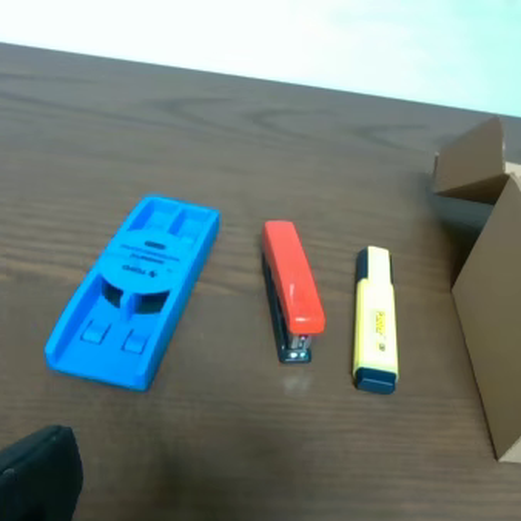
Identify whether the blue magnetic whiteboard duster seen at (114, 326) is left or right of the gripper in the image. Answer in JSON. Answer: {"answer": "left"}
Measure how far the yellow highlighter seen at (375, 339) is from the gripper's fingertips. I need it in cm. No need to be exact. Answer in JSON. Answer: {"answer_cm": 21}
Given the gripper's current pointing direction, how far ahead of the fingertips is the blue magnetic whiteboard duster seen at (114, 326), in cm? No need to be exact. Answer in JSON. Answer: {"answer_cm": 16}
